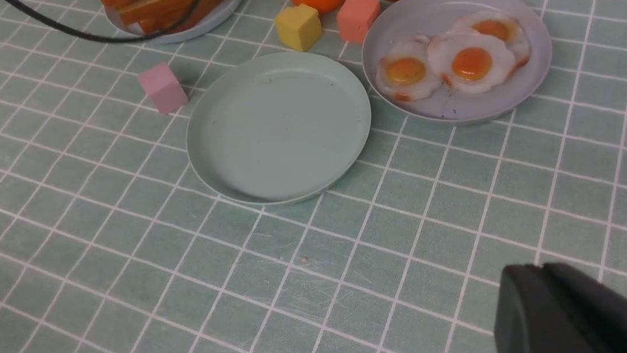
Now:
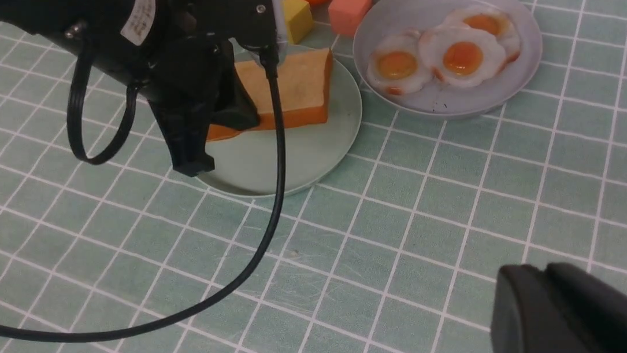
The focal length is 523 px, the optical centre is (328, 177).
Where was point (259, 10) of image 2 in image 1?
moved
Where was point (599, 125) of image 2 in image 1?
[610, 130]
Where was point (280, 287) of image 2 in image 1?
[291, 294]
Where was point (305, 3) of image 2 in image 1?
[314, 10]
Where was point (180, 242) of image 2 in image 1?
[191, 249]
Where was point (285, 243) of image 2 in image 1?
[295, 250]
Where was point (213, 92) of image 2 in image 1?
moved
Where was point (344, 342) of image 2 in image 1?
[354, 349]
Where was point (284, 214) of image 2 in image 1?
[294, 221]
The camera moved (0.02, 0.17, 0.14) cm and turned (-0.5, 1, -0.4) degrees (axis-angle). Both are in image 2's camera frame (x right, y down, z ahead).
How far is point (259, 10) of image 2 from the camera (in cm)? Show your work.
Match in image 1: it moved, so can't triangulate
Depth by eye ≈ 33.7 cm
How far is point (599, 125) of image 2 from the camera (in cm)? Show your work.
Match in image 1: (610, 130)
Lens distortion: small
Without the rotation = (610, 130) rotated by (0.5, -1, 0.4) degrees = (599, 128)
Shift in y = 128 − 125 = 3 px, too small to triangulate
Depth by eye ≈ 48.3 cm
